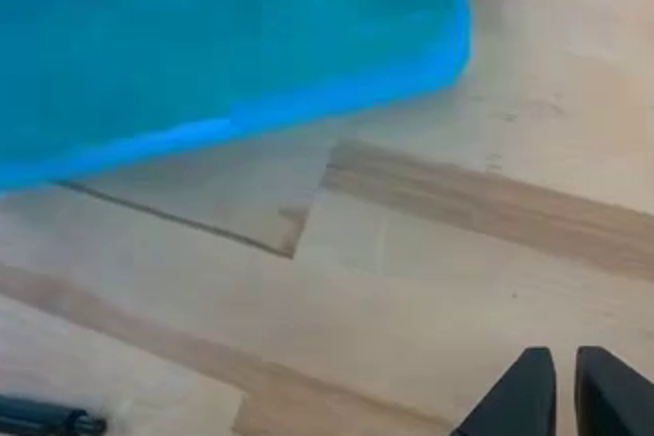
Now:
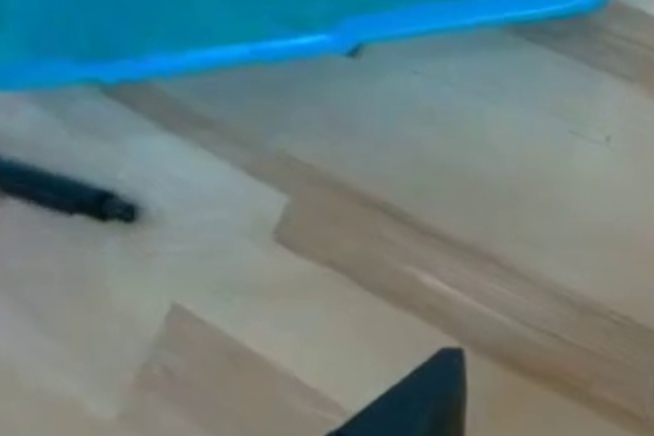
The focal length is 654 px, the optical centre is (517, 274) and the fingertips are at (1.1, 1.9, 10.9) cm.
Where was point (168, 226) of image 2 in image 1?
[135, 433]
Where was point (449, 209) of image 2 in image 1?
[387, 379]
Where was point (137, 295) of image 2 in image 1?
out of view
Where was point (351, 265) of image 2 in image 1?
out of view
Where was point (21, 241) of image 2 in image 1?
out of view
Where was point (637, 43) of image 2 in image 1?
[523, 209]
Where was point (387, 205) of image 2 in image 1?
[333, 385]
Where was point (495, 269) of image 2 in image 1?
[435, 427]
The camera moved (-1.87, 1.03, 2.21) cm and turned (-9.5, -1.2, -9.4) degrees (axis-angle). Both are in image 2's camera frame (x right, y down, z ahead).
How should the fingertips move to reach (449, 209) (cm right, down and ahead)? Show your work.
In image 1: (387, 379)
Lens distortion: small
Corrected for the turn = (387, 379) rotated by (9.5, 1.2, 9.4) degrees = (396, 249)
Parallax in x = 396 − 449 = -53 px
Pixels from centre = 396 − 517 = -121 px
Depth = (focal length × move right − pixels from centre × move ahead) / parallax = (654 × (-1.87) − (-121) × 2.21) / (-53) = (-1222.98 − (-267.41)) / (-53) = -955.57 / (-53) = 18.0 cm
Right of the camera = (x − centre x) × depth / focal length = (449 − 517) × 18.0 / 654 = -1.9 cm
Down from the camera = (y − centre y) × depth / focal length = (209 − 274) × 18.0 / 654 = -1.8 cm
From the fingertips = (right, down, depth) − fingertips = (-1.9, -1.8, 18.0) − (1.1, 1.9, 10.9) = (-3.0, -3.7, 7.1) cm
Between the fingers? no
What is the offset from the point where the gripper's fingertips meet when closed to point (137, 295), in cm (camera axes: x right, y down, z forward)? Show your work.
In image 1: out of view, so can't triangulate
Estimated depth ≈ 19.6 cm
Right of the camera = (x − centre x) × depth / focal length = (137 − 517) × 19.6 / 654 = -11.4 cm
Down from the camera = (y − centre y) × depth / focal length = (295 − 274) × 19.6 / 654 = 0.6 cm
From the fingertips = (right, down, depth) − fingertips = (-11.4, 0.6, 19.6) − (1.1, 1.9, 10.9) = (-12.5, -1.3, 8.7) cm
Between the fingers? no
